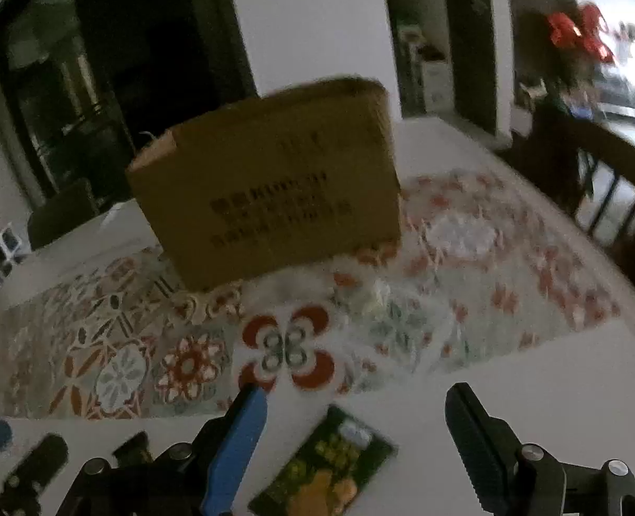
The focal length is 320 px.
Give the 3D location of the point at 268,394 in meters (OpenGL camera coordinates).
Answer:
(-0.037, -0.096, -0.216)

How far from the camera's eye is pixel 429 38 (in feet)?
9.60

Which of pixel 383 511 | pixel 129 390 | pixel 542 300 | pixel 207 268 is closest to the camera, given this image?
pixel 383 511

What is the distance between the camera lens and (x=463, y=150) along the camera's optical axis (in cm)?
46.4

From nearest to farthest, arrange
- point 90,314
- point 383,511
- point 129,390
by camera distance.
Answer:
point 383,511, point 129,390, point 90,314

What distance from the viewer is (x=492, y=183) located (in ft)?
1.21

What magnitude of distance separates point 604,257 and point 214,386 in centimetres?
37.9

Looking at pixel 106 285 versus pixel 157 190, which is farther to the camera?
pixel 106 285

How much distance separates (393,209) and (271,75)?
1.21 metres

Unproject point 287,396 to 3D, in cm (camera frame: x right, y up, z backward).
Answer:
(-2.3, -9.5, -21.0)

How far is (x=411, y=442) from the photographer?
0.16 meters

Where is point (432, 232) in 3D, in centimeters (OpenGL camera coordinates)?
(11.7, 2.8, -31.5)

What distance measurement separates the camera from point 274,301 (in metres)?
0.29

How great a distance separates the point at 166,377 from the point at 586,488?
292mm

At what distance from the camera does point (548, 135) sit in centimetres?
47.1

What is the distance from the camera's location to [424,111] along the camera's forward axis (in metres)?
3.13

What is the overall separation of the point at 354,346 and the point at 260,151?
0.17 m

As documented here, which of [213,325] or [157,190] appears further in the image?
[213,325]

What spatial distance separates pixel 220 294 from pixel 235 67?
4.378 ft

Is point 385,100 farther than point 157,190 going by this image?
No

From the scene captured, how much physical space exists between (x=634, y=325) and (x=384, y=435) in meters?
0.23

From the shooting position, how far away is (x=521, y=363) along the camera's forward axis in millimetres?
181

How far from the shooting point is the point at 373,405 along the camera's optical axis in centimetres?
19.0
